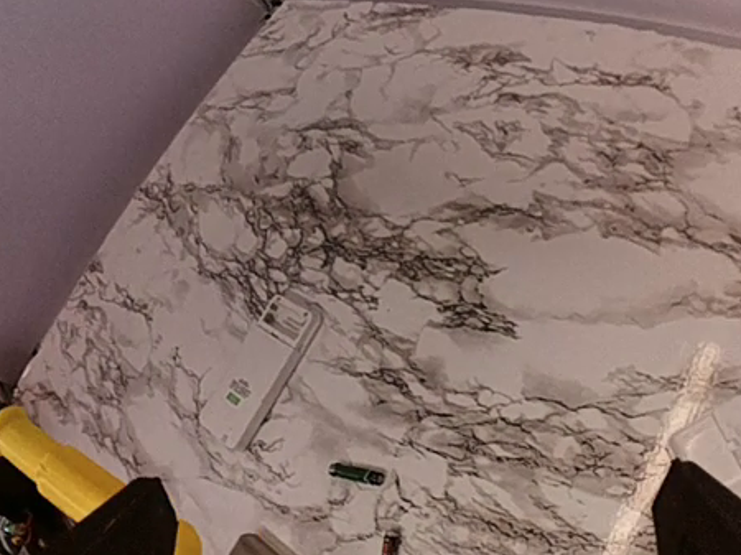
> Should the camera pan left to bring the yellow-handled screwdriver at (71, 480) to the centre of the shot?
Yes
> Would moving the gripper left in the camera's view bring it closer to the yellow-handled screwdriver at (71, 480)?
Yes
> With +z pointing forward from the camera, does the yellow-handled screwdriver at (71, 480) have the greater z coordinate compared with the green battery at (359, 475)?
No
